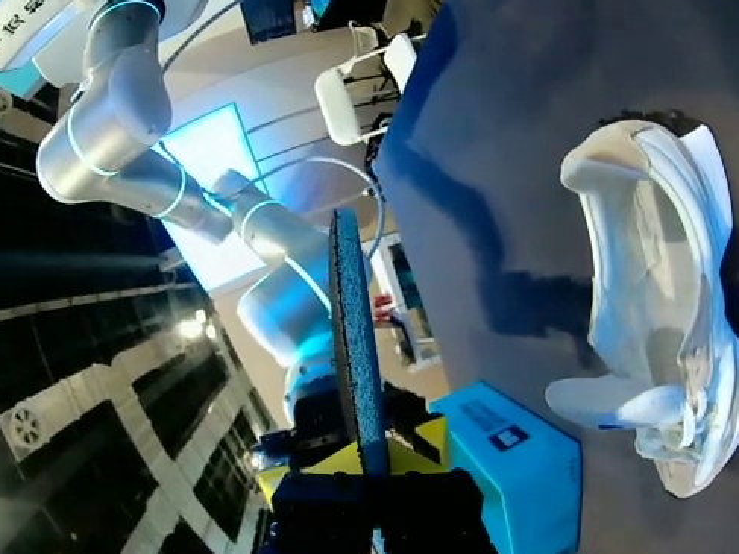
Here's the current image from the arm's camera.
Input: distance camera point (452, 141)
Roughly is fine.
Output: 466 millimetres
Input: Distance from camera: which is greater, point (484, 269) or point (225, 489)?
Output: point (225, 489)
Input: What depth would a depth sensor at the camera report for point (577, 366)? Roughly is fine.
Output: 330 millimetres
Input: If I'm looking through this camera, how far away is point (642, 328)? Roughly is fine.
Output: 168 millimetres
Input: Please tell me the depth of point (296, 143) as seen from the camera. Roughly is fine.
Output: 2041 millimetres
Input: please estimate depth for point (589, 154)
Roughly is fine.
Output: 121 millimetres
